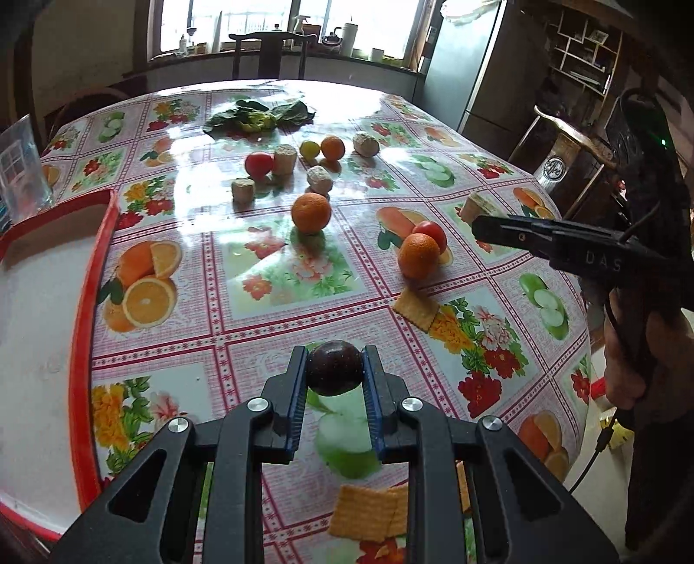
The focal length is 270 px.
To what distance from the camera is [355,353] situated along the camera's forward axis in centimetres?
11.4

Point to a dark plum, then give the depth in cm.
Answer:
[334,367], 10.7 cm

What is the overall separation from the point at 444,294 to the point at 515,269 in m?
0.124

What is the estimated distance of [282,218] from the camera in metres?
0.238

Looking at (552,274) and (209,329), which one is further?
(552,274)

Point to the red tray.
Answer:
[80,303]

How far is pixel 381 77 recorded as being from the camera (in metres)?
1.336

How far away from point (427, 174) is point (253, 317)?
314 millimetres

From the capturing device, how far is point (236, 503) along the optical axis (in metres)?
0.041

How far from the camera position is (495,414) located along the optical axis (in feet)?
0.494

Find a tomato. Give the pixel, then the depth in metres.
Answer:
(258, 165), 0.260 metres

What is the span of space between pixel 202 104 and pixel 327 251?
40.2 centimetres

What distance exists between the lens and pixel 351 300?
19.4 cm

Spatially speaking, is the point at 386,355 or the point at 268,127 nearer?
the point at 386,355

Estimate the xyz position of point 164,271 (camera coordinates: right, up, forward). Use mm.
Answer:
(-132, 10, 179)

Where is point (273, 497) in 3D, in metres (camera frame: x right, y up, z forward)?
(-0.032, -0.112, 0.105)

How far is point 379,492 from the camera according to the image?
11.3cm

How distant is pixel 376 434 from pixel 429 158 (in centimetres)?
41.3

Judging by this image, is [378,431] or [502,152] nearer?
[378,431]

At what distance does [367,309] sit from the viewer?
0.626 feet
